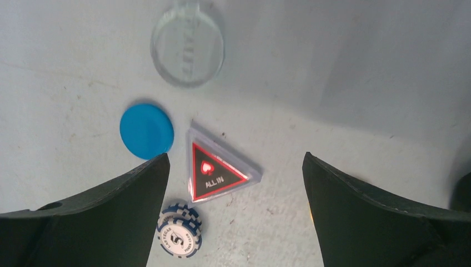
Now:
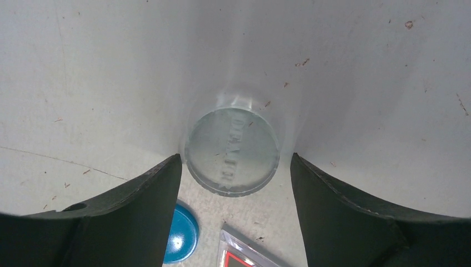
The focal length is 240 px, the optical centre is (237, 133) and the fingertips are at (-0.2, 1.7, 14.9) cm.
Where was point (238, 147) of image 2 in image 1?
[192, 46]
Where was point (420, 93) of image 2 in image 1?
out of view
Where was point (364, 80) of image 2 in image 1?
out of view
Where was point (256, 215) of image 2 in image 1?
[216, 112]
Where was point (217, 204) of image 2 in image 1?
[185, 103]
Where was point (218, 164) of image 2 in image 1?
[179, 64]
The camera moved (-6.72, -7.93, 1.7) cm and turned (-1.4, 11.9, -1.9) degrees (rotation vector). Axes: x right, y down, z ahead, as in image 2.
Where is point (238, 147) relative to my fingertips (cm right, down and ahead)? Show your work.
Same point in image 1: (192, 46)
Lens distortion: small
Corrected for the turn = (192, 46) rotated by (1.4, -11.9, 1.9) degrees = (140, 31)
Shift in y = 31 - 147 = -116 px
Pixels from centre = 31 - 133 = -102 px
Depth = (focal length * move down - pixels from centre * move ahead) / shift = (240 * (-7.93) - (-102) * 1.7) / (-116) = (-1903.2 - (-173.4)) / (-116) = -1729.8 / (-116) = 14.9 cm
Right of the camera = (x - centre x) * depth / focal length = (238 - 237) * 14.9 / 240 = 0.1 cm
Down from the camera = (y - centre y) * depth / focal length = (147 - 133) * 14.9 / 240 = 0.9 cm
Offset = (right, down, depth) - fingertips = (0.1, 0.9, 14.9) - (-0.2, 1.7, 14.9) = (0.3, -0.8, 0.0) cm
Would closing now pinch that exact spot? maybe
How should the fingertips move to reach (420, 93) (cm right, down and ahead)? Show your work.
Same point in image 1: out of view, so can't triangulate
Depth by eye: about 13.5 cm
Right of the camera = (x - centre x) * depth / focal length = (420 - 237) * 13.5 / 240 = 10.3 cm
Down from the camera = (y - centre y) * depth / focal length = (93 - 133) * 13.5 / 240 = -2.2 cm
Offset = (right, down, depth) - fingertips = (10.3, -2.2, 13.5) - (-0.2, 1.7, 14.9) = (10.5, -3.9, -1.4) cm
Would closing now pinch that exact spot? no
